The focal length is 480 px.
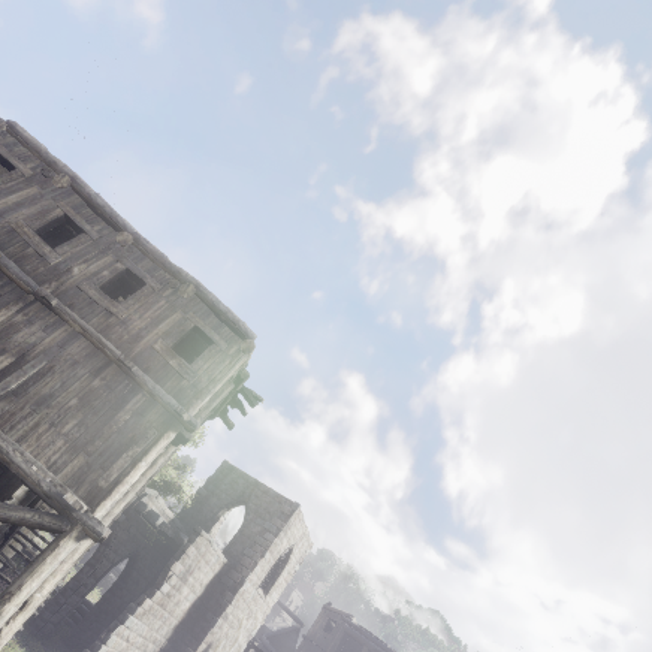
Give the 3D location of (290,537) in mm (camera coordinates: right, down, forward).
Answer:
(-1967, 12643, 29279)

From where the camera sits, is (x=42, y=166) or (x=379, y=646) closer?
(x=42, y=166)

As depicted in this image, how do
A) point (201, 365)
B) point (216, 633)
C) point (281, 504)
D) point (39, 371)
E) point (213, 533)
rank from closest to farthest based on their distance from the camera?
point (39, 371), point (201, 365), point (216, 633), point (281, 504), point (213, 533)

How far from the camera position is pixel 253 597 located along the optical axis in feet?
91.0

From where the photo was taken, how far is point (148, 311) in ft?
42.8

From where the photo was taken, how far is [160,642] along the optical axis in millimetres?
23843

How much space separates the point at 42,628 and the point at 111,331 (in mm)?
17123

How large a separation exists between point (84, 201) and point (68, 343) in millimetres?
4237

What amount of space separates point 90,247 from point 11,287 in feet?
6.74

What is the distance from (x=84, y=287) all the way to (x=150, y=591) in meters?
15.9

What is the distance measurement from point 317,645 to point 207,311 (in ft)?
125

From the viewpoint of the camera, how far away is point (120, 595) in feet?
83.1

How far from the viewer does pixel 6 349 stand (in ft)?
37.3

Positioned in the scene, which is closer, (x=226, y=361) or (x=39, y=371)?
(x=39, y=371)

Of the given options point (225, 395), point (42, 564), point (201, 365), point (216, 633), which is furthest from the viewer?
point (216, 633)

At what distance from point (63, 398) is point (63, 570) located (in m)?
4.16

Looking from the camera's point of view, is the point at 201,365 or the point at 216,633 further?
the point at 216,633

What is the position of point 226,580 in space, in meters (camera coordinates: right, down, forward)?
(-5.13, 13.49, 26.31)

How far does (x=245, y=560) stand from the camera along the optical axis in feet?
88.3

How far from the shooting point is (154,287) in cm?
1329

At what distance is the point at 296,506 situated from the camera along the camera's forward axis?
2868 centimetres

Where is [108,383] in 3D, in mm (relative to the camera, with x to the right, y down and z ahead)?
(-5090, 1351, 11937)

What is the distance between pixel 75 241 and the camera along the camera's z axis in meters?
13.1
